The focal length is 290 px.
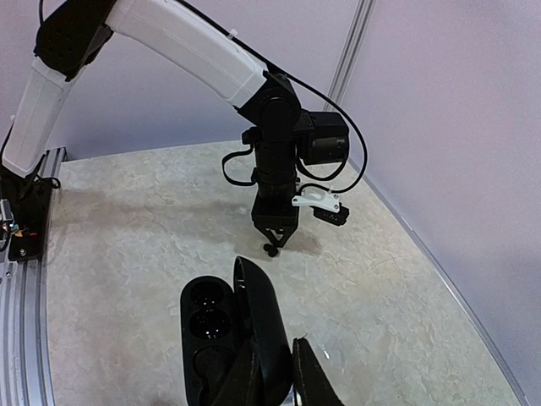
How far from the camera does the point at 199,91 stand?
63.1 cm

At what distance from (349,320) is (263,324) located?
38.3cm

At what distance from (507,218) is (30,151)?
774 millimetres

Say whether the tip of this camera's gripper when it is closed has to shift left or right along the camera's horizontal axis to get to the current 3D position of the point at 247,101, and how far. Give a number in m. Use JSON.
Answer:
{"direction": "left", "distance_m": 0.028}

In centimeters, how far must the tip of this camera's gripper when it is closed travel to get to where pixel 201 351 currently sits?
2.8

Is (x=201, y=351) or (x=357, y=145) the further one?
(x=357, y=145)

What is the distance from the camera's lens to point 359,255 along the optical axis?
1.723 ft

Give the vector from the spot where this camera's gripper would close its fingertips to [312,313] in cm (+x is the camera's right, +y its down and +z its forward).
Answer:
(6.2, 11.9, 32.8)

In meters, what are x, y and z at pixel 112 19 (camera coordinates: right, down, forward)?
(-0.147, -0.168, 0.200)

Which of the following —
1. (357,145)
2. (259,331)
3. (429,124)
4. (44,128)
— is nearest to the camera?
(259,331)

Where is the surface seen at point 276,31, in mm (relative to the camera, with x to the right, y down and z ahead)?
(12, -397, 594)

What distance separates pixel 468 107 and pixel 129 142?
757mm

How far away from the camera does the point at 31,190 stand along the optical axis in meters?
0.382

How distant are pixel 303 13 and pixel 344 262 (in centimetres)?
56.3

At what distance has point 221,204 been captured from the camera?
546mm

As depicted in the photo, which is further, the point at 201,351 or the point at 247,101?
the point at 247,101

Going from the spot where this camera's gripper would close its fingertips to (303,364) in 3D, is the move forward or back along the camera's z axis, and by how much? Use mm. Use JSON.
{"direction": "back", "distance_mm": 21}

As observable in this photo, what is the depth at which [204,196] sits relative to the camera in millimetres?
551

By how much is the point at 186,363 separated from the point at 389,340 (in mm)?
416

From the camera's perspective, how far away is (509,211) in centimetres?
40.2

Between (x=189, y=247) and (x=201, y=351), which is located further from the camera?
(x=189, y=247)

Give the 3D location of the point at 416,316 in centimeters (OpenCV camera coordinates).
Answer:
(25.9, 20.5, 44.4)

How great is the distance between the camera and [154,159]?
1.962ft

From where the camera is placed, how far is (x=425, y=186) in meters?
0.579

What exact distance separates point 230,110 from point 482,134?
1.900ft

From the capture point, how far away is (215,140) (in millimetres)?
748

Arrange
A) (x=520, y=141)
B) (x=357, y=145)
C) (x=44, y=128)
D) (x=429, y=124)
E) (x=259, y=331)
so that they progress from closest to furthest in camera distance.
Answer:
(x=259, y=331) → (x=44, y=128) → (x=520, y=141) → (x=429, y=124) → (x=357, y=145)
